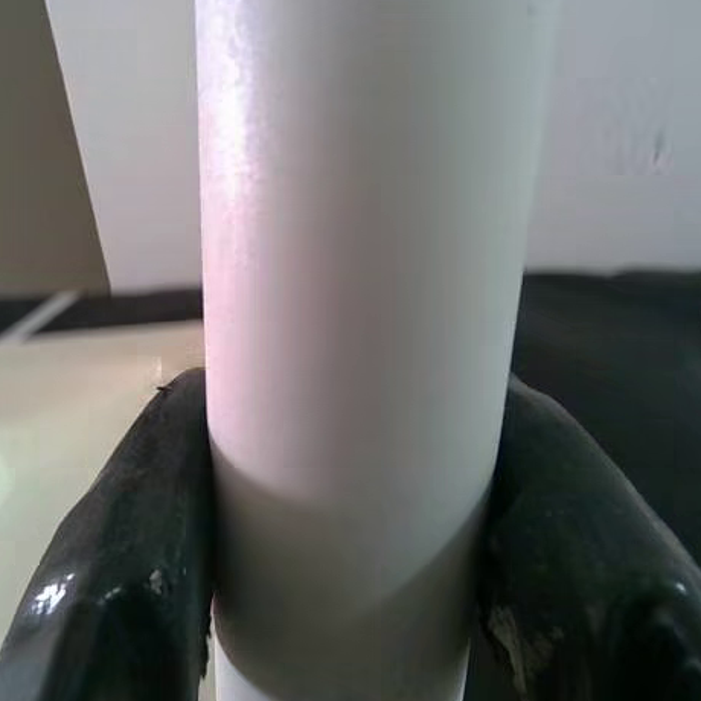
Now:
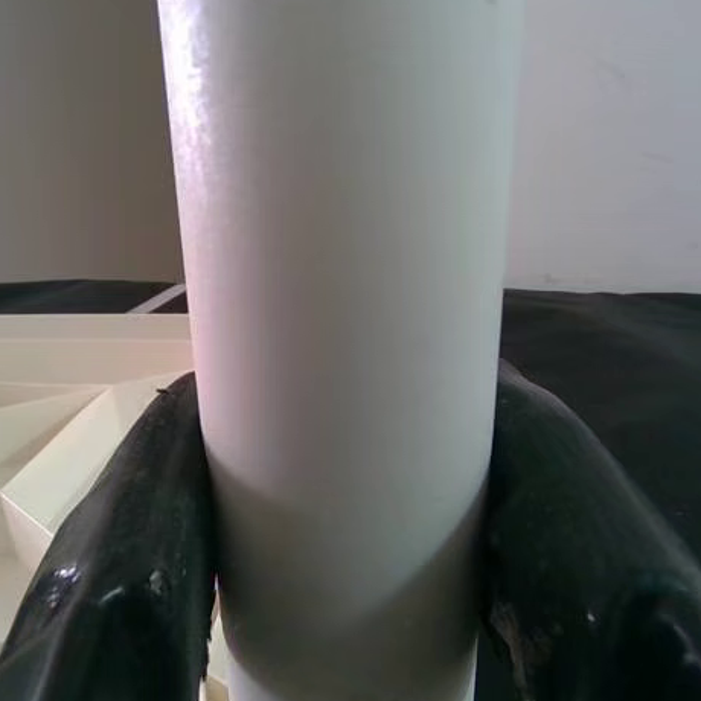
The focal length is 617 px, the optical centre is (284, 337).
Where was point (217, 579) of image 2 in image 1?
on the gripper
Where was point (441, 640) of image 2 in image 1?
on the gripper
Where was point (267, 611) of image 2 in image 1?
on the gripper
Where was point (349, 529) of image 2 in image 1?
moved
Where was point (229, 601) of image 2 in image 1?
on the gripper
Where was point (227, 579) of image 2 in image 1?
on the gripper
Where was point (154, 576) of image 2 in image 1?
on the gripper
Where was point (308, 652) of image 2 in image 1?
on the gripper
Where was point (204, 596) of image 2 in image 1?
on the gripper
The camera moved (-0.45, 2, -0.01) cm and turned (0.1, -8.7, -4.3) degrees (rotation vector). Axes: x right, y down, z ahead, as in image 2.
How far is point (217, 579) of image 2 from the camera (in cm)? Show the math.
Same point in image 1: it moves with the camera, so can't triangulate
Depth ≈ 7.6 cm
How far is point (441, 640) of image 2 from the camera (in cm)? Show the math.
Same point in image 1: it moves with the camera, so can't triangulate
Depth ≈ 7.1 cm
